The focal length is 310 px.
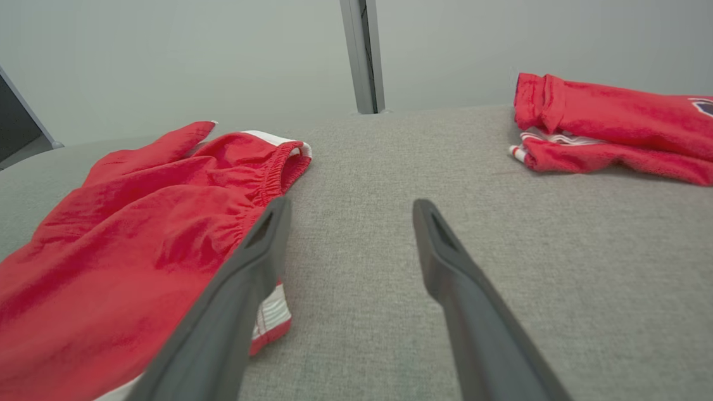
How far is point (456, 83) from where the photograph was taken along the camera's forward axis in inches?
25.01

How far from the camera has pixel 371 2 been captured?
1.861 feet

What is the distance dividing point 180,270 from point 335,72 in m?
0.56

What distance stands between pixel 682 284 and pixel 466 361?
17.9cm

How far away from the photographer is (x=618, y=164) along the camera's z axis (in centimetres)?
24.1

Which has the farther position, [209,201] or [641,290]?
[209,201]

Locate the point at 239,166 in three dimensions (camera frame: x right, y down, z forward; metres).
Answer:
(-0.098, -0.029, 0.258)

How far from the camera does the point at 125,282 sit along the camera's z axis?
0.656 ft

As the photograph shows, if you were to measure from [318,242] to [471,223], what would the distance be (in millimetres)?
106

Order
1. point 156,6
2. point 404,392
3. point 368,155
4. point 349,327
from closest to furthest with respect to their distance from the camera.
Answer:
point 404,392
point 349,327
point 368,155
point 156,6

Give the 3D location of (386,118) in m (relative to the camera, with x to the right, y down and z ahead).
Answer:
(0.037, -0.103, 0.384)

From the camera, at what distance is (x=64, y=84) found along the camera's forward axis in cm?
78.0

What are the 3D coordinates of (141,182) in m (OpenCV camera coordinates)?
(-0.188, -0.016, 0.267)

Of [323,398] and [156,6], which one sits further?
[156,6]

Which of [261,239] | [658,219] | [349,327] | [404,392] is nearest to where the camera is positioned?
[261,239]

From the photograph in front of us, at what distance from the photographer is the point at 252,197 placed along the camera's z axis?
236 mm

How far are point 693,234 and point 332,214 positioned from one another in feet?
0.76

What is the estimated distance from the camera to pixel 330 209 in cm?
24.3

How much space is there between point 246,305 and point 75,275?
225 mm

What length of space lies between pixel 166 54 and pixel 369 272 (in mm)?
767

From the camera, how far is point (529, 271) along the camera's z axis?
0.586 ft

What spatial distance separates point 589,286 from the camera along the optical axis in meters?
0.17

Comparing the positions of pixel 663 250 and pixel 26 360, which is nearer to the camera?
pixel 26 360
